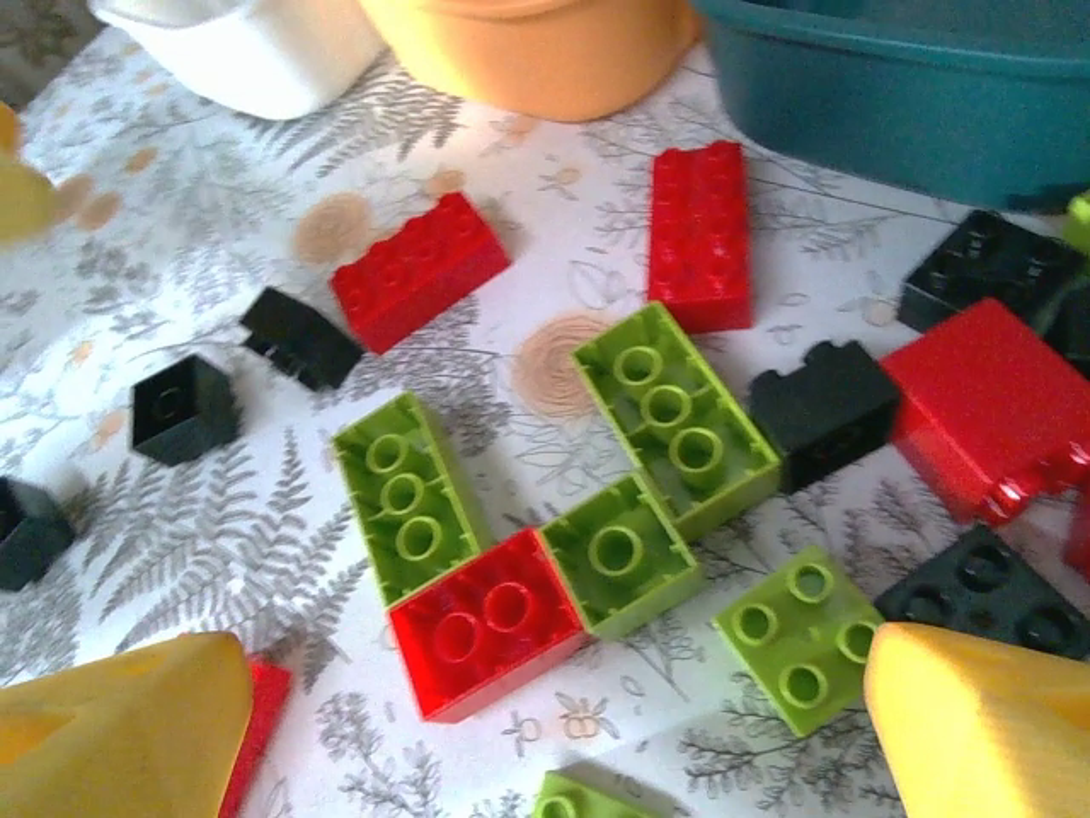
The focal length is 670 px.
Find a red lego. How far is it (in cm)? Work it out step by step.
Position in the image: (414, 273)
Edge pixels: (347, 320), (485, 224)
Size in pixels = √((485 − 347)² + (320 − 224)²) = 168 px
Physical size ≈ 6.2 cm
Depth = focal length × physical size ÷ size in pixels = 670 × 6.2 ÷ 168 = 24.7 cm
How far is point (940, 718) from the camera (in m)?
0.08
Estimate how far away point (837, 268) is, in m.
0.21
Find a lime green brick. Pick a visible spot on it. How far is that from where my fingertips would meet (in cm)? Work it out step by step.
Where the fingertips would meet: pixel (558, 662), depth ≈ 9.3 cm
Lime green brick: pixel (804, 626), depth ≈ 15.2 cm
Ahead = object depth − fingertip depth = 15.2 − 9.3 = 5.9 cm
Right of the fingertips ≈ 5.7 cm
Down from the fingertips ≈ 1.4 cm
Straight-line distance = √(ahead² + right² + down²) = √(5.9² + 5.7² + 1.4²) = 8.3 cm
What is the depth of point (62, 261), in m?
0.36
